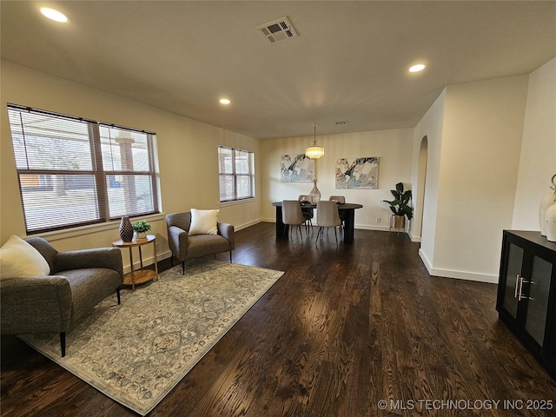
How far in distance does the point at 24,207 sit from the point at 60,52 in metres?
1.52

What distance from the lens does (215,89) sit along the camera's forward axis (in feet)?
9.48

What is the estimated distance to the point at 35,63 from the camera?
220 centimetres

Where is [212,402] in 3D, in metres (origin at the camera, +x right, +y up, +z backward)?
(-0.39, -1.15, -1.37)

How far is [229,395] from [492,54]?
3.43 metres

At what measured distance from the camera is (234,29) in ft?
5.65

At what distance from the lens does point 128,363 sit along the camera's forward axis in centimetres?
165

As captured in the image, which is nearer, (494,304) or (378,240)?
(494,304)

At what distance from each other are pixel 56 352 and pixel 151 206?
225 centimetres

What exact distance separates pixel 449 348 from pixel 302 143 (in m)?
5.41

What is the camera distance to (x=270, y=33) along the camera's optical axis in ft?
5.82

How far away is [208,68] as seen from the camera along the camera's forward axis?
2322 millimetres

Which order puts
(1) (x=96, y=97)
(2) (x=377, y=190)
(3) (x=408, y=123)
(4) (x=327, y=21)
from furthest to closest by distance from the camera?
(2) (x=377, y=190), (3) (x=408, y=123), (1) (x=96, y=97), (4) (x=327, y=21)

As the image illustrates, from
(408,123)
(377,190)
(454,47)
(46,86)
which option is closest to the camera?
(454,47)

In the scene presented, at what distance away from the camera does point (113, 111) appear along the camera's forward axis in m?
3.02

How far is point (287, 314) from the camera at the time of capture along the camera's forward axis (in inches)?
88.9

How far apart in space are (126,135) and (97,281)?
2.13 meters

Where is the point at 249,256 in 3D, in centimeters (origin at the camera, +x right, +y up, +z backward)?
(-48, -81, -389)

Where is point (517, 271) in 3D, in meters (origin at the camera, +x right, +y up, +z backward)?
(2.03, -0.53, -1.95)

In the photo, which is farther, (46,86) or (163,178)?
(163,178)

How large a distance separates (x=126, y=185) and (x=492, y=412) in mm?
4167

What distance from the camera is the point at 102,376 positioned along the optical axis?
1.55 m

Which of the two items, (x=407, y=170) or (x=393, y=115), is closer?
(x=393, y=115)
